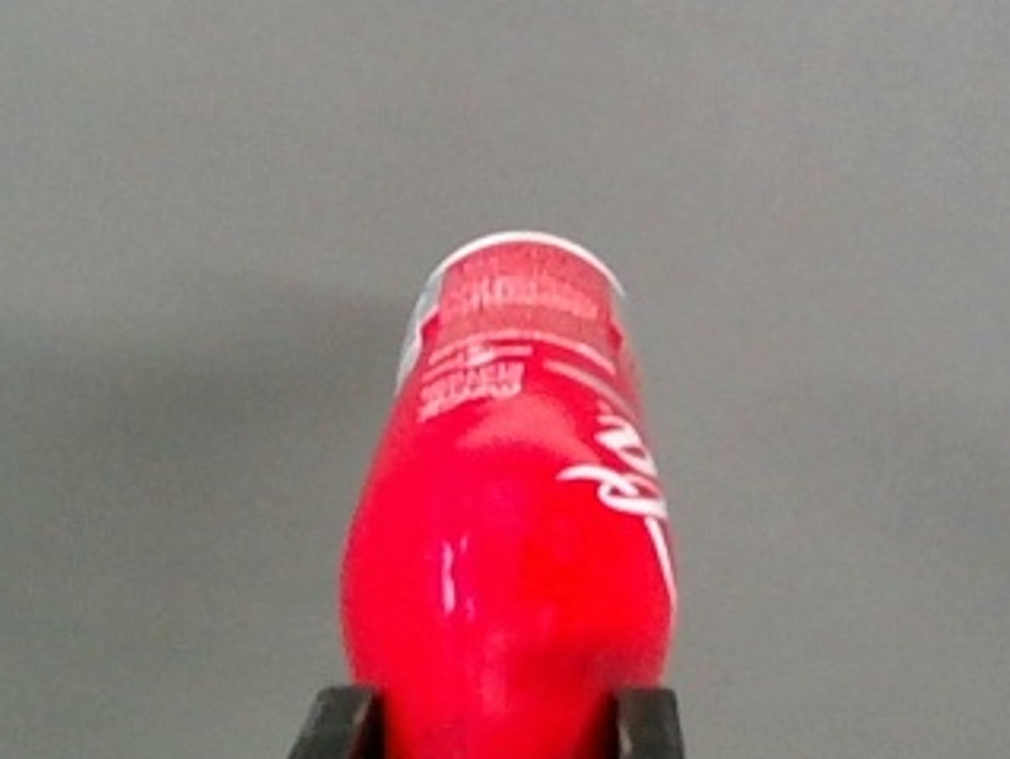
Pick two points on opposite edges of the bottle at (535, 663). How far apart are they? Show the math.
Physical span ≈ 4.0 cm
Opposite edges: (350, 663), (662, 663)
Span in pixels = 662 − 350 = 312 px
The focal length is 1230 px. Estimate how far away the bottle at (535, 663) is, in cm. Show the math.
Depth = focal length × physical span ÷ span in pixels = 1230 × 4.0 ÷ 312 = 15.8 cm
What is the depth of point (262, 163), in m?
0.469
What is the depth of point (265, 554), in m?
0.513
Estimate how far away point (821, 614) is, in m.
0.527
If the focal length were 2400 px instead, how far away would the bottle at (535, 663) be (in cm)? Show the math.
Depth = focal length × physical span ÷ span in pixels = 2400 × 4.0 ÷ 312 = 30.8 cm
